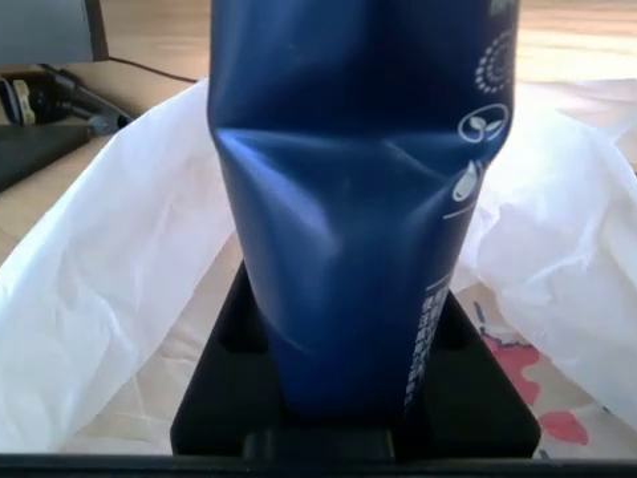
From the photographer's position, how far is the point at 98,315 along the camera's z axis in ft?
0.482

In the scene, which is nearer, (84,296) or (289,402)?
(289,402)

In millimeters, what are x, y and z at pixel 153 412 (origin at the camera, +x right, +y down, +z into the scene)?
(-66, 69, 169)

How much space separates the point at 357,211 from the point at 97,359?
0.441ft

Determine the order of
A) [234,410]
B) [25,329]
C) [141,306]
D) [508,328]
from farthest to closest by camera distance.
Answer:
[508,328] > [141,306] > [25,329] > [234,410]

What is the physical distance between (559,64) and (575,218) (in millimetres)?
169

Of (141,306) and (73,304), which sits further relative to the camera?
(141,306)

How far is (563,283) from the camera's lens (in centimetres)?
19.1

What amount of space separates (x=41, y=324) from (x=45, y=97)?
49.0cm

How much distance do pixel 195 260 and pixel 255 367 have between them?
12.9 cm

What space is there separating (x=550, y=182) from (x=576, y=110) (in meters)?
0.037

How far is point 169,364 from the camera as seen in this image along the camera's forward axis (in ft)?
0.611

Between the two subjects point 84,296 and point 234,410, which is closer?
point 234,410

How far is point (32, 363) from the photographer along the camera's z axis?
124mm

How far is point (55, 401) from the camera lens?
131 mm

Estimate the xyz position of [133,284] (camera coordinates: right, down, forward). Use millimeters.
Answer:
(-70, 17, 162)

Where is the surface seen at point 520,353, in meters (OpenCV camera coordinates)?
(0.088, 0.050, 0.193)

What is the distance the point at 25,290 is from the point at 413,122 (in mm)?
121

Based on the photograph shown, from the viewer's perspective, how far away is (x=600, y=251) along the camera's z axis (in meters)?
0.185

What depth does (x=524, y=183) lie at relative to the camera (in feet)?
0.676

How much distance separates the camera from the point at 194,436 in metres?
0.067

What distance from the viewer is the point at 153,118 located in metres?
0.150

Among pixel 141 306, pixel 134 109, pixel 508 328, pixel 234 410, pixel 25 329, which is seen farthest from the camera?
pixel 134 109
